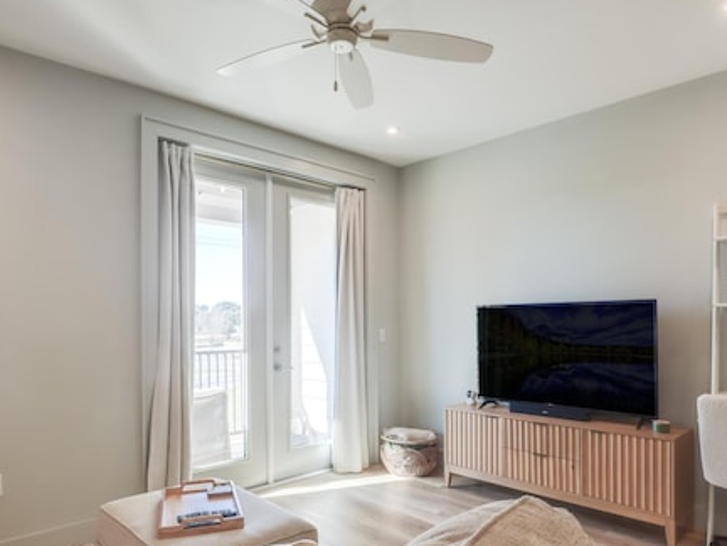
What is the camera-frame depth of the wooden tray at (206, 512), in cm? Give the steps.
Opposite edges: (158, 527), (244, 515)
Physical span across the line of sight ≈ 34.4 cm
Apparent span = √((244 - 158)² + (527 - 515)²) = 87 px
Focal length ≈ 490 px
Distance from the camera = focal length × physical span / apparent span = 490 × 34.4 / 87 = 193.7 cm
